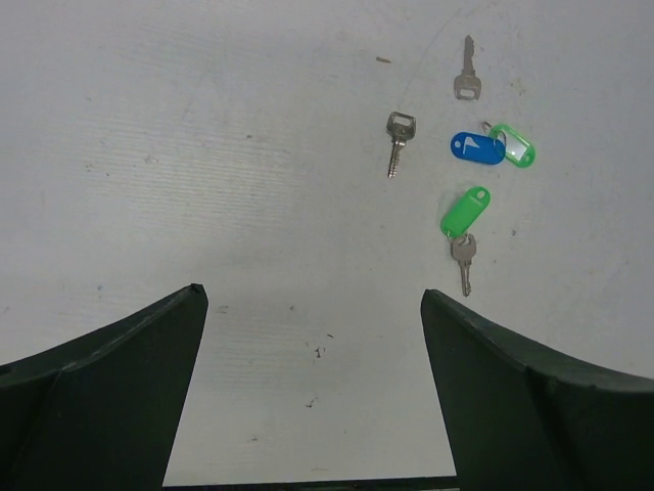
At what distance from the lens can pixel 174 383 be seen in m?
0.122

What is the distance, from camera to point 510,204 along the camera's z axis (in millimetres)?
352

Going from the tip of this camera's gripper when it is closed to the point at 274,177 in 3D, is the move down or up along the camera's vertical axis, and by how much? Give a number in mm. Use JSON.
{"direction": "up", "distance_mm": 72}

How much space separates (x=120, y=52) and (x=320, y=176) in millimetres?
165

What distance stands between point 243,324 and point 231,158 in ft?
0.412

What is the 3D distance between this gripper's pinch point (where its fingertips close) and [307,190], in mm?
174

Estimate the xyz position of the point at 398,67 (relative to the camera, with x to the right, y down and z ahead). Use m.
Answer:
(0.059, -0.147, 0.322)

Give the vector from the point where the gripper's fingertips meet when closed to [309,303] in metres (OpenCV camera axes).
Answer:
(-0.007, 0.025, 0.168)

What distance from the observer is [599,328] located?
382 mm

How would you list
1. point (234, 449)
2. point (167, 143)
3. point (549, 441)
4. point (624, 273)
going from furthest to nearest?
point (624, 273) > point (234, 449) > point (167, 143) > point (549, 441)

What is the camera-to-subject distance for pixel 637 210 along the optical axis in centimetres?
38.3

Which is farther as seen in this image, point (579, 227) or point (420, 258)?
point (579, 227)

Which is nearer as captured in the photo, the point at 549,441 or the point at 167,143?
the point at 549,441

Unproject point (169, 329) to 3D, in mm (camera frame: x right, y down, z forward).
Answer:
(-46, 23, 118)

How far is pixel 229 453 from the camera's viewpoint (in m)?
0.311

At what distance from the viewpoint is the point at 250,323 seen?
30.8 centimetres

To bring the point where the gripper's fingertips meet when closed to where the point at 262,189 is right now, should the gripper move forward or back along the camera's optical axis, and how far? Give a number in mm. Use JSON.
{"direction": "forward", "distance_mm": 154}

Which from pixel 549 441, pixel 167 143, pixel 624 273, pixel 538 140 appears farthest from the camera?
pixel 624 273

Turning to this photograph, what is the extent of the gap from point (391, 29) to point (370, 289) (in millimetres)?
210

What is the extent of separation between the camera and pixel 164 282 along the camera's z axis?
29.2cm

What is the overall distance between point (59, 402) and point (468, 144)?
1.096ft

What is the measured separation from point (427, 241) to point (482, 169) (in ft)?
0.263

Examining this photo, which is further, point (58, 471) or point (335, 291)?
point (335, 291)

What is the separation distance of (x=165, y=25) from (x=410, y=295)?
275 mm

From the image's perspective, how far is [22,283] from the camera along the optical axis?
0.892 ft

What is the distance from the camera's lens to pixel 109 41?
275 millimetres

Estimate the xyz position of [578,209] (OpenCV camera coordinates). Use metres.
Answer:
(0.235, -0.038, 0.368)
